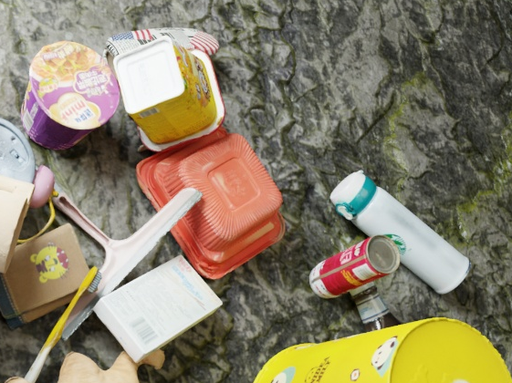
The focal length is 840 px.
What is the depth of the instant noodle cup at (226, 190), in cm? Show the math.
Edge pixels: (180, 146), (253, 257)
Actual size ≈ 17.4 cm
Size in the image = √((253 − 180)² + (257 − 146)²) = 133 px
Depth = focal length × actual size / size in the image = 840 × 17.4 / 133 = 109.9 cm
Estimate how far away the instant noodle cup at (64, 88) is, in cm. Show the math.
Edge pixels: (65, 40), (65, 149)
Actual size ≈ 13.3 cm
Size in the image = 149 − 40 = 109 px
Depth = focal length × actual size / size in the image = 840 × 13.3 / 109 = 102.5 cm
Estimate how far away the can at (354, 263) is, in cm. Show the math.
Edge pixels: (310, 286), (397, 247)
Actual size ≈ 12.8 cm
Size in the image = √((397 − 310)² + (286 − 247)²) = 95 px
Depth = focal length × actual size / size in the image = 840 × 12.8 / 95 = 113.2 cm
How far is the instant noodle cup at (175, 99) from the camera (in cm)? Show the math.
Edge pixels: (155, 38), (191, 141)
Actual size ≈ 13.4 cm
Size in the image = √((191 − 155)² + (141 − 38)²) = 109 px
Depth = focal length × actual size / size in the image = 840 × 13.4 / 109 = 103.3 cm
